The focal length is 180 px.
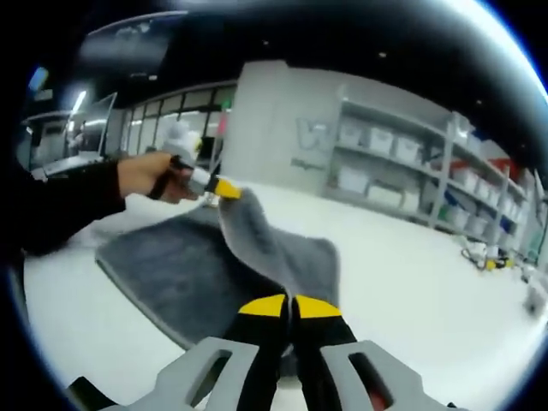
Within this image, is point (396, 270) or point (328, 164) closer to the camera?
point (396, 270)

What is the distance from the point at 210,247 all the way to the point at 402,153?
219.8 cm

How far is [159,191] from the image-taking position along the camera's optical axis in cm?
29.0

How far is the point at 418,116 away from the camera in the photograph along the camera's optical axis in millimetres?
2016

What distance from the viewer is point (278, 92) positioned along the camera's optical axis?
8.023 feet

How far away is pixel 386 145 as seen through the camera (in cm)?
175.4

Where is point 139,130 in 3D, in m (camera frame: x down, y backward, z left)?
(-2.655, -3.904, 4.605)

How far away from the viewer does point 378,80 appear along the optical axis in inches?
80.02

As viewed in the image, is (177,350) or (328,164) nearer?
(177,350)

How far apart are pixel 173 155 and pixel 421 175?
10.176ft

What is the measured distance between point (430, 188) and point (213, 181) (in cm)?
311.4

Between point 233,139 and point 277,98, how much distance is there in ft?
3.292

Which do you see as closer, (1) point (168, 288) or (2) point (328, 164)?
(1) point (168, 288)

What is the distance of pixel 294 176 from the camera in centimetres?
278.8

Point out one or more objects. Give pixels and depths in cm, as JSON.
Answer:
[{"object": "grey terry towel", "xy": [172, 273], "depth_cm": 20.1}]

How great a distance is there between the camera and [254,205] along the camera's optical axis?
0.313m

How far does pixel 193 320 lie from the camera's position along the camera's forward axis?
0.147 m

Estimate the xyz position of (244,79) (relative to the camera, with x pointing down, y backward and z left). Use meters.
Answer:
(-2.312, -2.422, 0.704)
